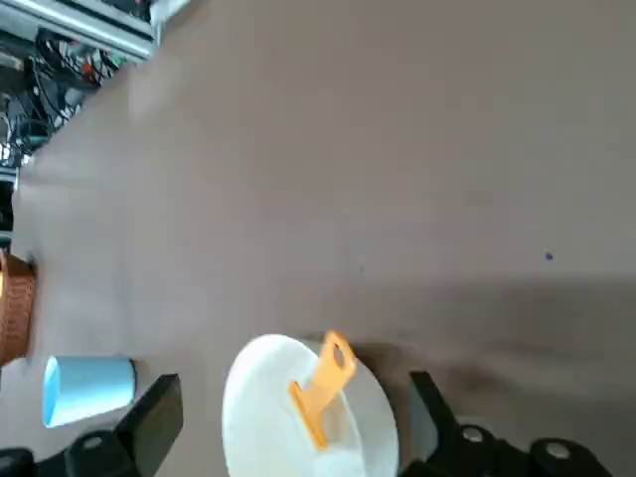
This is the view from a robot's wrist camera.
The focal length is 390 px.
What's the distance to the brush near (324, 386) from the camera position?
0.202 metres
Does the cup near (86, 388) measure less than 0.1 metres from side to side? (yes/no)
yes
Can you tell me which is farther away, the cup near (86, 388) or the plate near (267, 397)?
the cup
